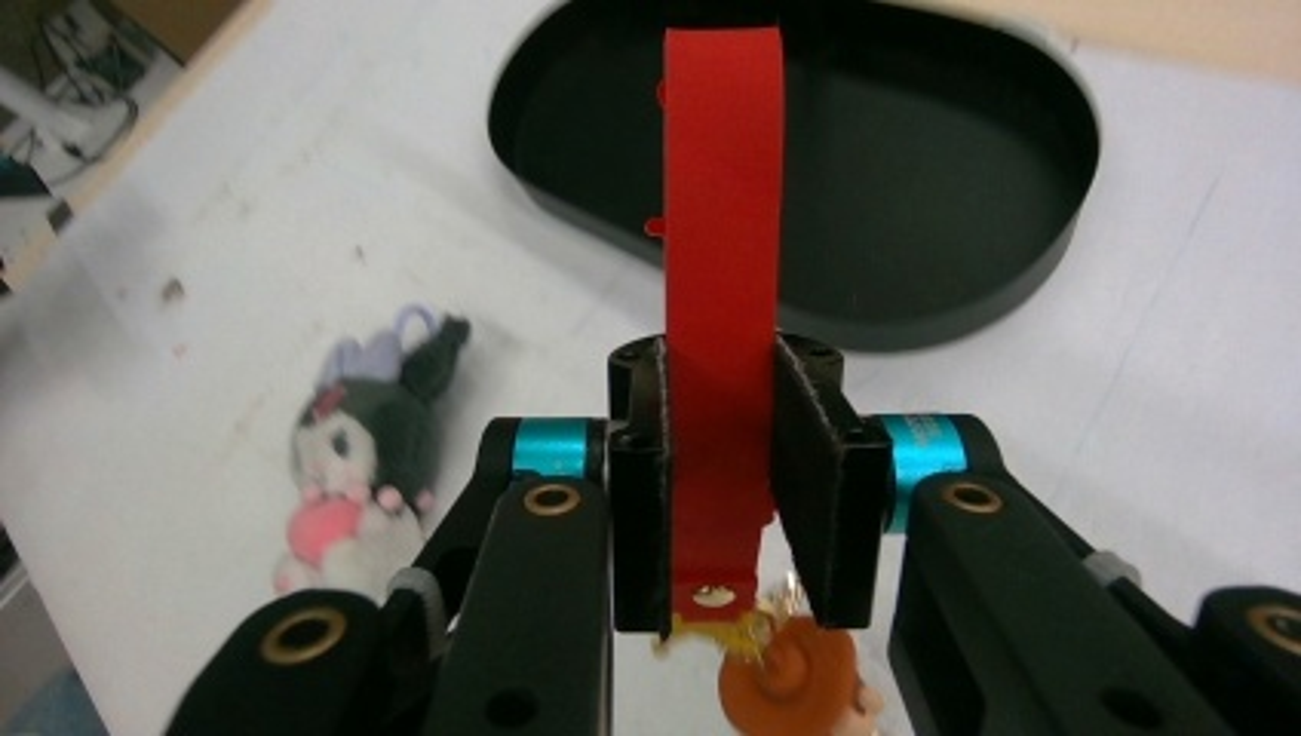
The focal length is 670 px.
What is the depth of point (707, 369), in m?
0.089
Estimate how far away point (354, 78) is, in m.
0.473
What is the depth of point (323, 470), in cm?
27.2
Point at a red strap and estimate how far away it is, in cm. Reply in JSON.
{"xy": [725, 105], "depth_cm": 7.9}
